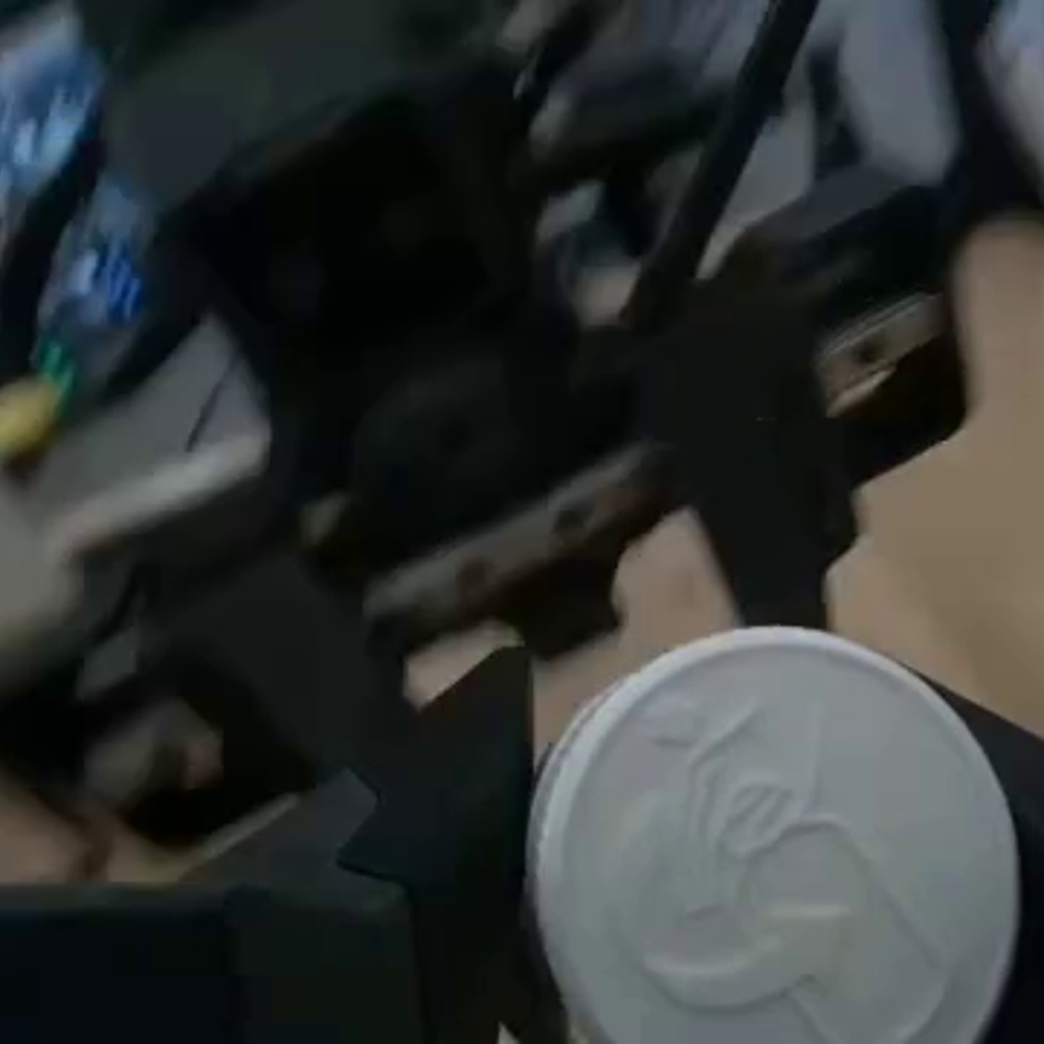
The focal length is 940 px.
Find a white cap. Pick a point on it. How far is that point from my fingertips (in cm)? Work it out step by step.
Where the fingertips would meet: at (689, 695), depth ≈ 11.0 cm
White cap: at (778, 868), depth ≈ 6.7 cm
Forward = object depth − fingertip depth = 6.7 − 11.0 = -4.3 cm
Right of the fingertips ≈ 0.2 cm
Down from the fingertips ≈ 0.5 cm
Distance = √(forward² + right² + down²) = √((-4.3)² + 0.2² + 0.5²) = 4.3 cm
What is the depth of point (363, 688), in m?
0.135
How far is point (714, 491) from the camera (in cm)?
13.4
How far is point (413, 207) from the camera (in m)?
0.146
